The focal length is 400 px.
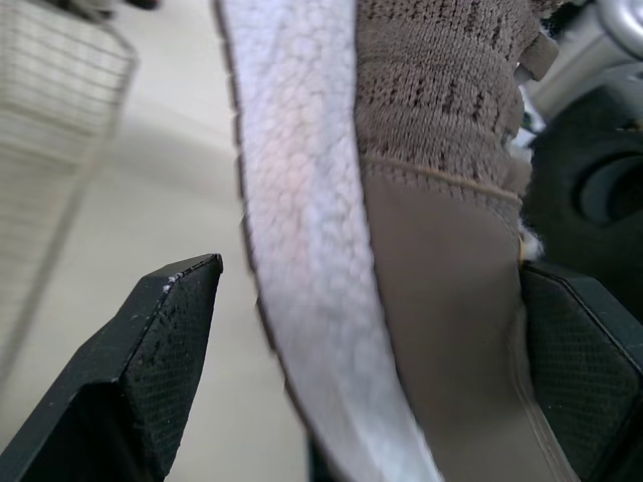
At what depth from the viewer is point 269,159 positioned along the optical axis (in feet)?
0.297

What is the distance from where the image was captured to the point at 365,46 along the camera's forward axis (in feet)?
0.309

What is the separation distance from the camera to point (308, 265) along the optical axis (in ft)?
0.278

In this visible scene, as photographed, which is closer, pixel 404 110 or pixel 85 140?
pixel 404 110

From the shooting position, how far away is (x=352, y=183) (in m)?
0.088

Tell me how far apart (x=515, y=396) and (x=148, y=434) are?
0.072 m

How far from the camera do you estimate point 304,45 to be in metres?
0.093

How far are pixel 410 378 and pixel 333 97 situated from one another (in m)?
0.065

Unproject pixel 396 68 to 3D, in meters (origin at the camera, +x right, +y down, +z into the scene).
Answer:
(0.016, -0.040, 0.091)

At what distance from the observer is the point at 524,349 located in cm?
8.4

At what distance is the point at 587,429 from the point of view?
2.67 inches

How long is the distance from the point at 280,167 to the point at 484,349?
60 mm

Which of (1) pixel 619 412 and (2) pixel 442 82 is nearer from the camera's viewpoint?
(1) pixel 619 412

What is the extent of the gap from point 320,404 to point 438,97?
0.072m

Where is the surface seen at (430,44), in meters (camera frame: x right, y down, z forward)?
(0.024, -0.045, 0.091)

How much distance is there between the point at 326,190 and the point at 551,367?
5.8cm

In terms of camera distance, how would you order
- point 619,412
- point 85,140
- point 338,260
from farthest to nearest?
point 85,140
point 338,260
point 619,412

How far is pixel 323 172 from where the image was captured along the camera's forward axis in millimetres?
87

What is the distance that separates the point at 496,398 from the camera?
8.5 centimetres

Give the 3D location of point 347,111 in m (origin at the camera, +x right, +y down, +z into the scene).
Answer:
(0.005, -0.030, 0.091)

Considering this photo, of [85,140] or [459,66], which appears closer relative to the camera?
[459,66]

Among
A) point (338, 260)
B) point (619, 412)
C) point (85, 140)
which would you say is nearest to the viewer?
point (619, 412)

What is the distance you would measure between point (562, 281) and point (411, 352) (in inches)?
1.31
